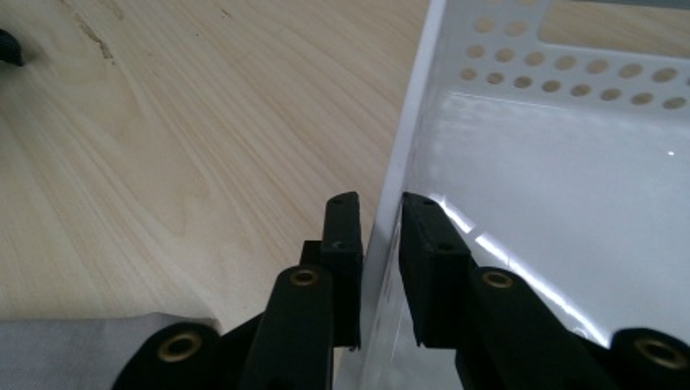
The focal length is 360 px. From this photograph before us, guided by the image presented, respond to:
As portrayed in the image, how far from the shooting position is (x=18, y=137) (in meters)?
0.221

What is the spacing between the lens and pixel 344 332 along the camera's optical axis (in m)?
0.074

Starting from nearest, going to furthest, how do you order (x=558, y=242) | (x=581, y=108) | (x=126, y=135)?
(x=558, y=242), (x=581, y=108), (x=126, y=135)

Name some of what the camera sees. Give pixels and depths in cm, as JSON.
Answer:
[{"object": "table", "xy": [178, 138], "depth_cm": 20.8}, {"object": "cloth", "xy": [80, 355], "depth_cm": 14.0}, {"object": "basket", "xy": [570, 187], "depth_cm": 17.6}]

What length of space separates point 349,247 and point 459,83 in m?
0.157

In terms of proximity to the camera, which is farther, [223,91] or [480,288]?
[223,91]

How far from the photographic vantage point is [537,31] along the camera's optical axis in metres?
0.163

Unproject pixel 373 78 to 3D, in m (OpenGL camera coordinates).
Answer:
(0.017, 0.070, -0.213)

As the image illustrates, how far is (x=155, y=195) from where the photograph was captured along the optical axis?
195 mm

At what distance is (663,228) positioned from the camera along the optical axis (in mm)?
164

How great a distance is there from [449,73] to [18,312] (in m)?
0.254

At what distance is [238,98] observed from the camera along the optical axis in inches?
8.52

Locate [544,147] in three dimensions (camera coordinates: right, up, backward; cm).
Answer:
(10.5, 2.5, -18.5)

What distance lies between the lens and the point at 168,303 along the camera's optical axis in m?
0.170

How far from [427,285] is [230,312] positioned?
0.123m

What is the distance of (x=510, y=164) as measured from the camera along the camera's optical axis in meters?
0.184

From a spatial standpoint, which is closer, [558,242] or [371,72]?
[558,242]

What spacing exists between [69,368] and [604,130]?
0.270m
